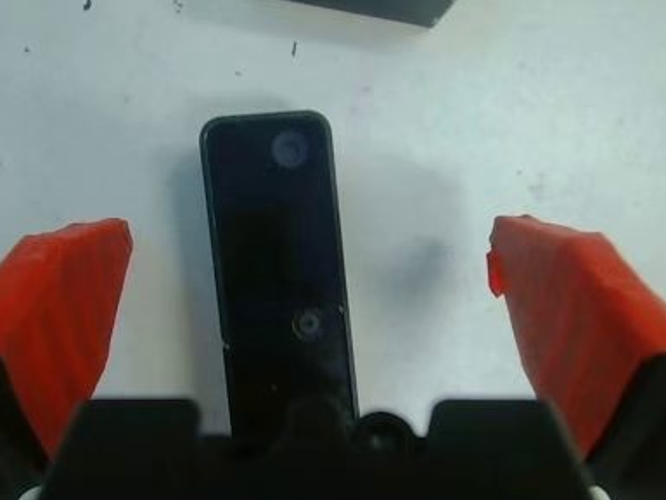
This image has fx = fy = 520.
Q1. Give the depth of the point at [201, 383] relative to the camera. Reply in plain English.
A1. The estimated depth of the point at [201, 383] from the camera is 11.9 cm.

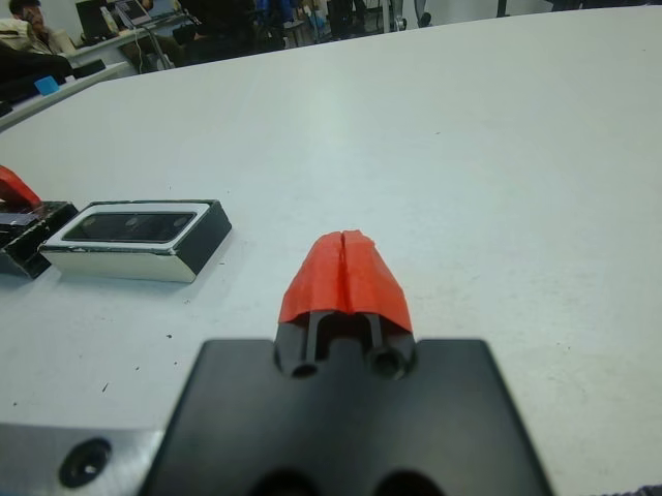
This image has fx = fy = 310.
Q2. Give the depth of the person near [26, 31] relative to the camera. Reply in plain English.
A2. The estimated depth of the person near [26, 31] from the camera is 74.2 cm.

